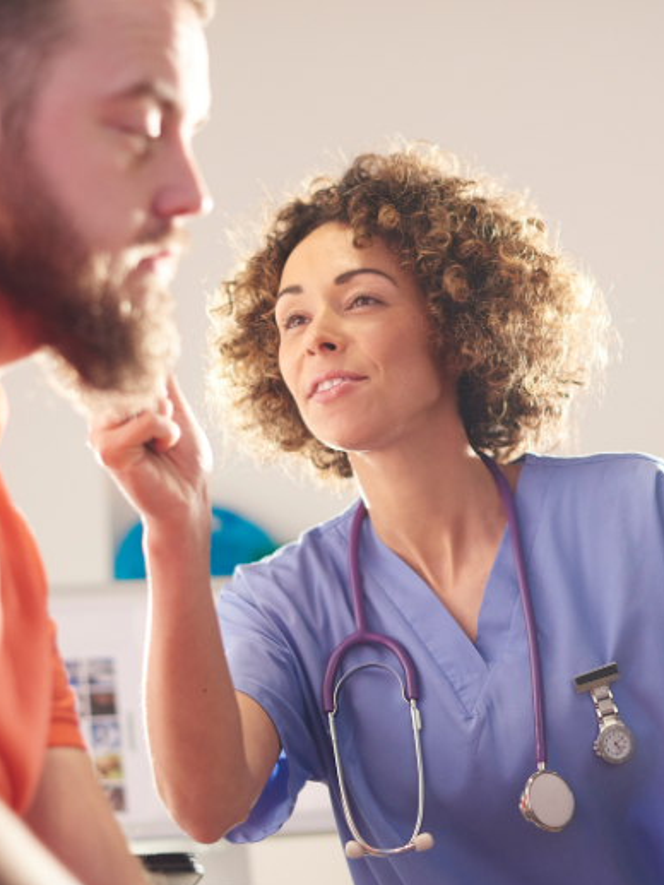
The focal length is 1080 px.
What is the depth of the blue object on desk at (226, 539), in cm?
222.7
